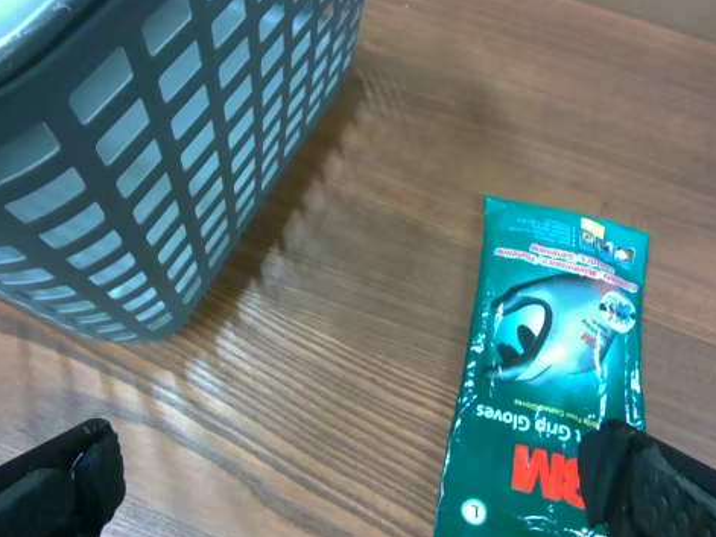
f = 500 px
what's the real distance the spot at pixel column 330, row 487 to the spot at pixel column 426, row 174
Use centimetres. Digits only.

27.3

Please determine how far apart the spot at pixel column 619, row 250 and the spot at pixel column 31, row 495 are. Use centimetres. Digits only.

42.4

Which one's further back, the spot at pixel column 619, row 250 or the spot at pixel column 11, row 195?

spot at pixel column 619, row 250

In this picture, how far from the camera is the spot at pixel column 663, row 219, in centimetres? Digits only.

44.3

